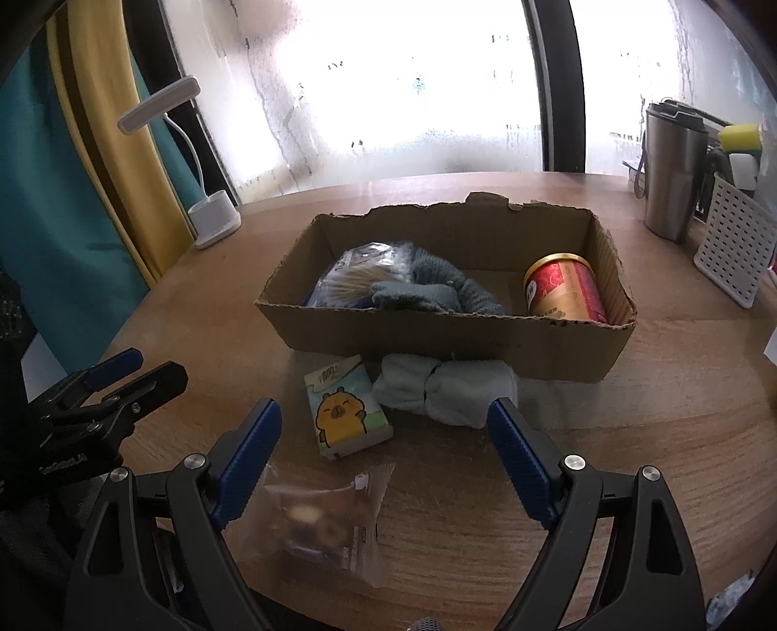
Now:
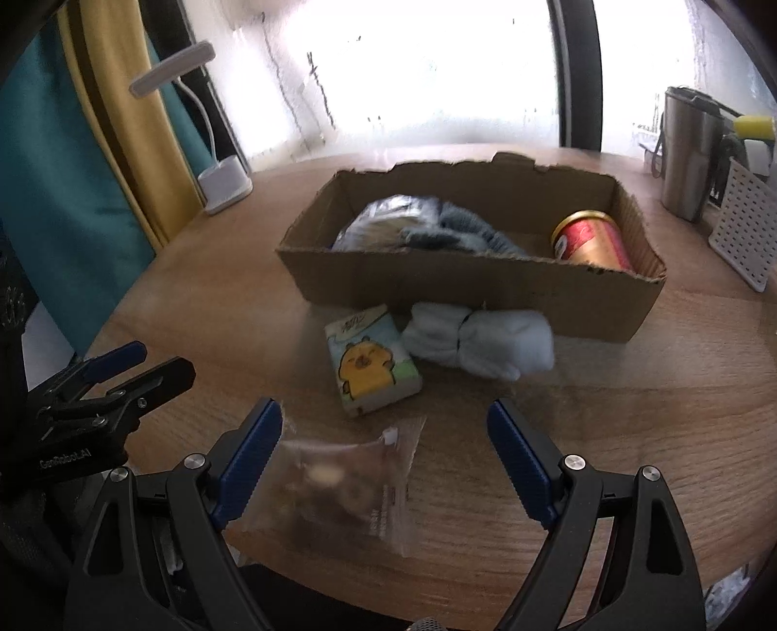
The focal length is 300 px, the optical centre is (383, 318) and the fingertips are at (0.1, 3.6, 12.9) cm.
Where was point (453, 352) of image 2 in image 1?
[421, 403]
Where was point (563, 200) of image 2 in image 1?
[537, 238]
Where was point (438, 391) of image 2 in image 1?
[409, 437]
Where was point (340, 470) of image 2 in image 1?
[316, 511]
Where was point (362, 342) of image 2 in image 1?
[337, 393]
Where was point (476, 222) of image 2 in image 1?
[447, 269]
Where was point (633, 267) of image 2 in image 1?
[604, 310]
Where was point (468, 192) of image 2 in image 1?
[443, 234]
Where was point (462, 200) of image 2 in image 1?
[436, 243]
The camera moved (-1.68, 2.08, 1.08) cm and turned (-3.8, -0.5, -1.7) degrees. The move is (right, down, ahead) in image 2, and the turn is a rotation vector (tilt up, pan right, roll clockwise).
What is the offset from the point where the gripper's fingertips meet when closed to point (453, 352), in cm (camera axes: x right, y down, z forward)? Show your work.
Match in image 1: (421, 403)
Lens distortion: small
Corrected for the turn = (421, 403) rotated by (3.8, 0.5, 1.7) degrees = (421, 383)
Disparity in x = 421 - 453 = -32 px
Pixels from centre = 421 - 383 = 38 px
Depth = (focal length × move right - pixels from centre × move ahead) / disparity = (300 × (-1.68) - 38 × 1.08) / (-32) = (-504 - 41.04) / (-32) = -545.04 / (-32) = 17.0 cm
Right of the camera ≈ 4.1 cm
Down from the camera ≈ 2.0 cm
Offset = (right, down, depth) - fingertips = (4.1, 2.0, 17.0) - (0.1, 3.6, 12.9) = (4.0, -1.6, 4.1) cm
Would the fingertips close on that exact spot? no
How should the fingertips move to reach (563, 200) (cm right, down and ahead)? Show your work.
Match in image 1: (537, 238)
Lens distortion: too large to triangulate
Depth by eye ≈ 20.9 cm
Right of the camera ≈ 15.4 cm
Down from the camera ≈ -10.1 cm
Offset = (right, down, depth) - fingertips = (15.4, -10.1, 20.9) - (0.1, 3.6, 12.9) = (15.3, -13.7, 8.0) cm
Would the fingertips close on that exact spot? no
